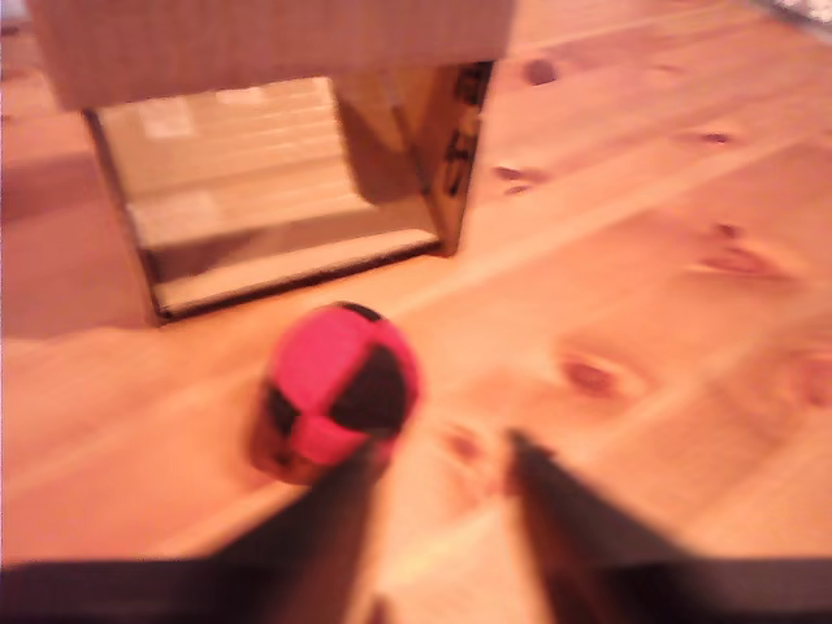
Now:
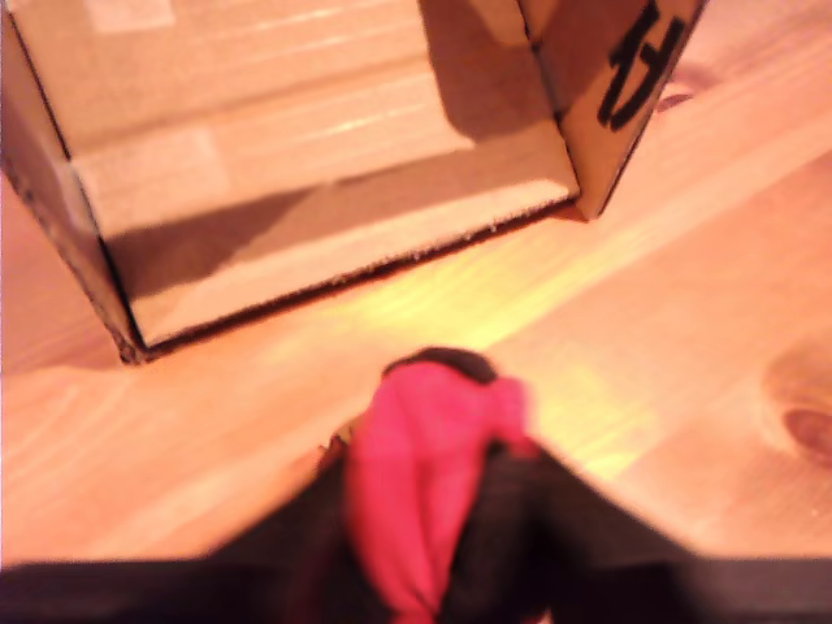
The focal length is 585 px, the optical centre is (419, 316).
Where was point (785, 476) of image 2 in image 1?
[555, 396]
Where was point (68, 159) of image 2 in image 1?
[125, 204]
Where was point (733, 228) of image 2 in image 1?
[545, 262]
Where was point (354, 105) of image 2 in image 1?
[298, 181]
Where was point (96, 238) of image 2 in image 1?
[137, 247]
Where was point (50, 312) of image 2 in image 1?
[101, 298]
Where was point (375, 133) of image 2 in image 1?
[310, 197]
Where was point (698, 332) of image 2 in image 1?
[512, 318]
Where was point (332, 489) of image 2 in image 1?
on the gripper
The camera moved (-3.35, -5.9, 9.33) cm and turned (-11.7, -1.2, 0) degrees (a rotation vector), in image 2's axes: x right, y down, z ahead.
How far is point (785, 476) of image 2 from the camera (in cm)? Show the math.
In image 1: (555, 396)
Lens distortion: small
Corrected for the turn = (555, 396) rotated by (11.7, 1.2, 0) degrees = (567, 276)
Shift in x = 567 − 785 = -218 px
Pixels from centre = 567 − 419 = 148 px
Depth = (focal length × move right − pixels from centre × move ahead) / shift = (585 × (-3.35) − 148 × 9.33) / (-218) = (-1959.75 − 1380.84) / (-218) = -3340.59 / (-218) = 15.3 cm
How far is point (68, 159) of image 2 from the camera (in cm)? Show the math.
In image 1: (125, 204)
Lens distortion: small
Corrected for the turn = (125, 204) rotated by (11.7, 1.2, 0) degrees = (122, 75)
Shift in y = 75 − 159 = -84 px
Pixels from centre = 75 − 316 = -241 px
Depth = (focal length × move down − pixels from centre × move ahead) / shift = (585 × (-5.9) − (-241) × 9.33) / (-84) = (-3451.5 − (-2248.53)) / (-84) = -1202.97 / (-84) = 14.3 cm
